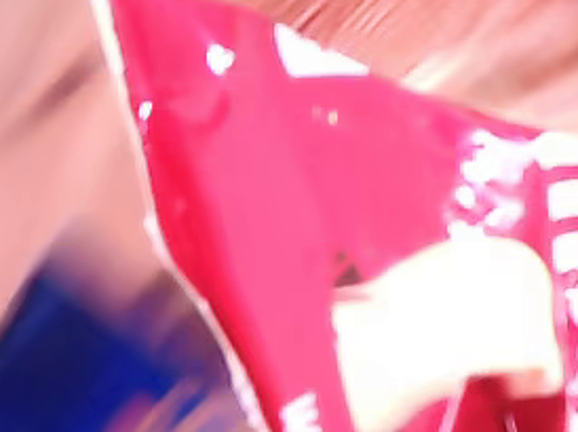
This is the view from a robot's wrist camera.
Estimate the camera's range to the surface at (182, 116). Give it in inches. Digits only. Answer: 3.9
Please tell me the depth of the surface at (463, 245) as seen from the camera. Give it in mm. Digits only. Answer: 116
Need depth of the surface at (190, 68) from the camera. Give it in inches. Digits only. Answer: 4.1
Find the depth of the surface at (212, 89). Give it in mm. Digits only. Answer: 103
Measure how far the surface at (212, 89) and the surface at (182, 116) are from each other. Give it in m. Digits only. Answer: 0.005
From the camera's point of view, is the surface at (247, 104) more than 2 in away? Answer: yes
